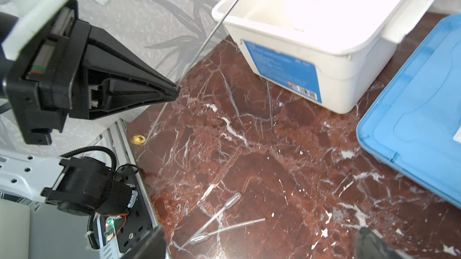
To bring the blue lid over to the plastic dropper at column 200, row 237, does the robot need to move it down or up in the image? down
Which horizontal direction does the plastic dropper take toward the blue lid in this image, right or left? right
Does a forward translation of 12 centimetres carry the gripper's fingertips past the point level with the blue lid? nope
